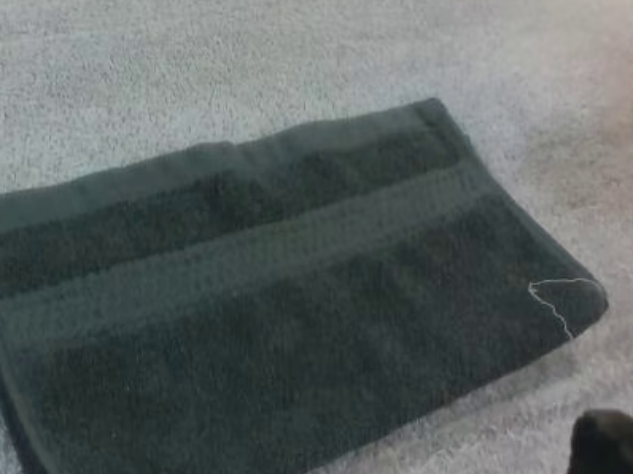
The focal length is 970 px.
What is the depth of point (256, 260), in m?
0.418
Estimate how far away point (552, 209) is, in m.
0.500
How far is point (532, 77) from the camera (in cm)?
54.8
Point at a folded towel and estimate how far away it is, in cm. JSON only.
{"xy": [261, 317], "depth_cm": 40.9}
